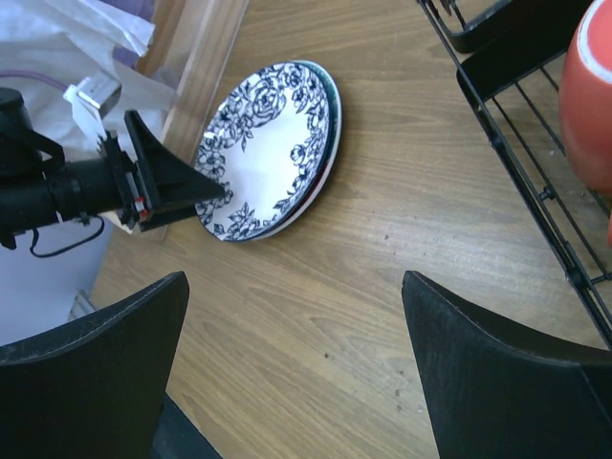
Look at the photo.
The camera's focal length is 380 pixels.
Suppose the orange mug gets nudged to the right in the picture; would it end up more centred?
No.

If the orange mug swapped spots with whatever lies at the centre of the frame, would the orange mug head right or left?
Left.

